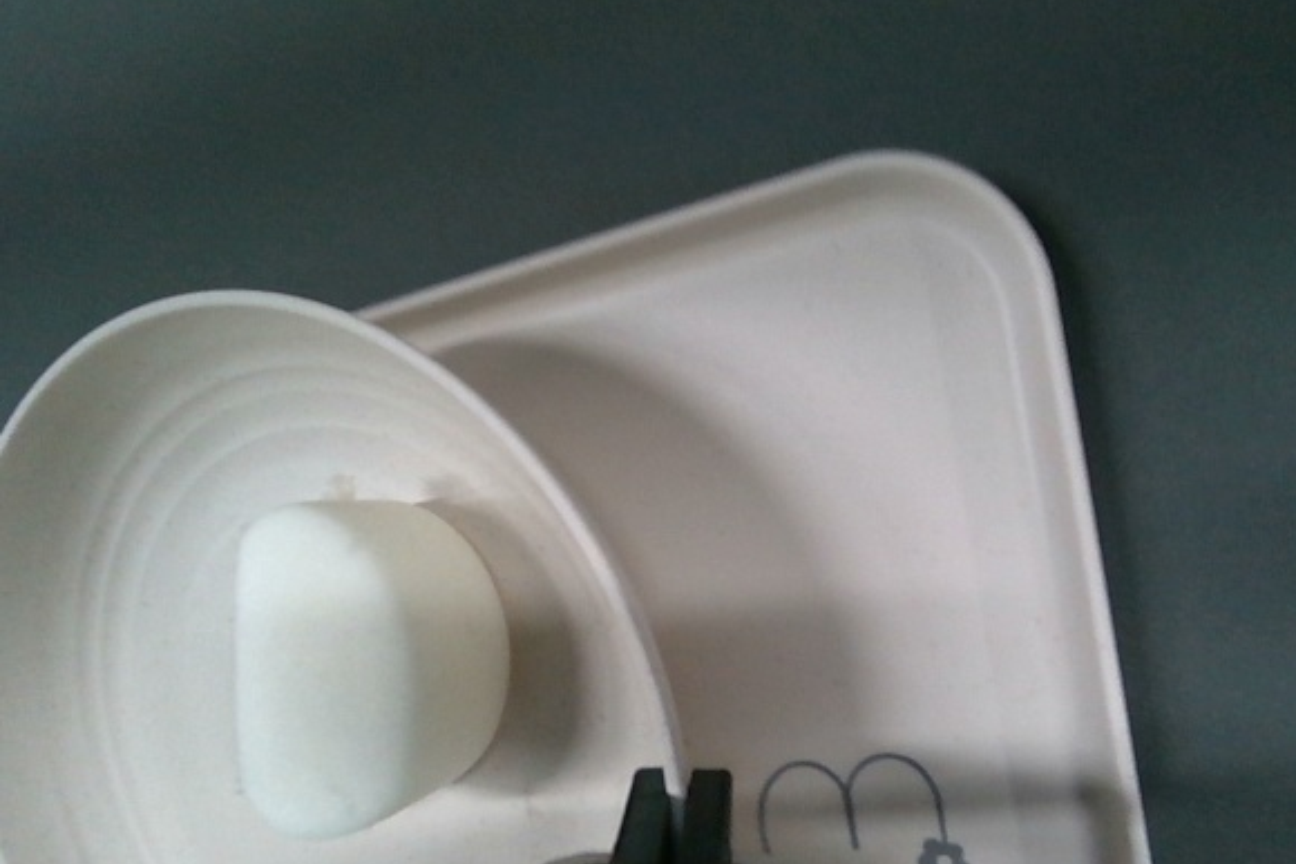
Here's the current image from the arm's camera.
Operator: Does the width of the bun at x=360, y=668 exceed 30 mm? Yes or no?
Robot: Yes
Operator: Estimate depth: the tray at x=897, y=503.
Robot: Close to 17.4 cm.
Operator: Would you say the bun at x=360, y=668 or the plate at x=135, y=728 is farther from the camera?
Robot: Farther: the plate
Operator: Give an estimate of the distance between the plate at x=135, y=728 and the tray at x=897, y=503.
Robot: approx 19.5 cm
